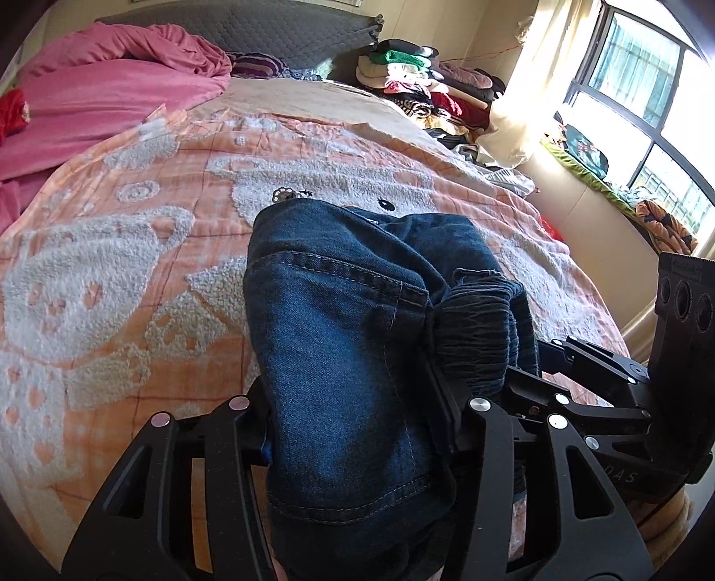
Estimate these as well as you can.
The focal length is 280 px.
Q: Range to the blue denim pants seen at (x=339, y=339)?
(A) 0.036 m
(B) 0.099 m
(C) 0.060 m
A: (B) 0.099 m
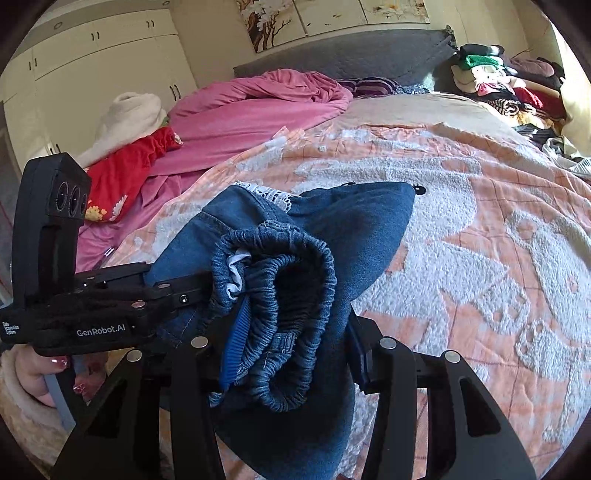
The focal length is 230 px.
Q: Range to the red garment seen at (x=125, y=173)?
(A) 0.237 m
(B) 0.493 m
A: (B) 0.493 m
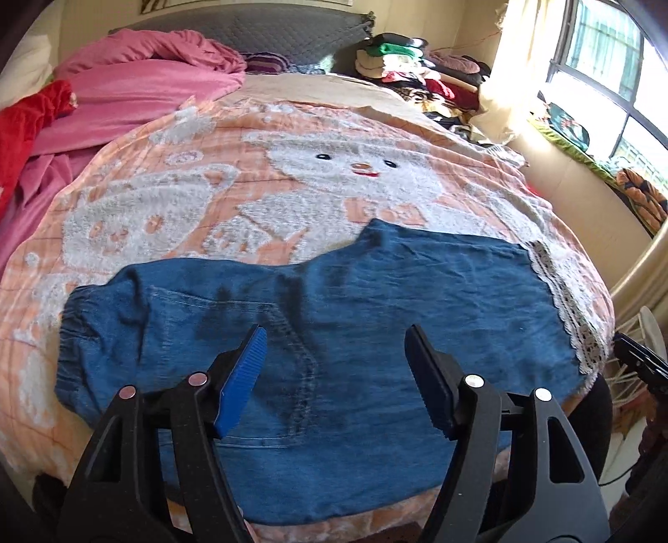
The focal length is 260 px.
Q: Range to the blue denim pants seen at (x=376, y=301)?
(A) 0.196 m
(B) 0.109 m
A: (A) 0.196 m
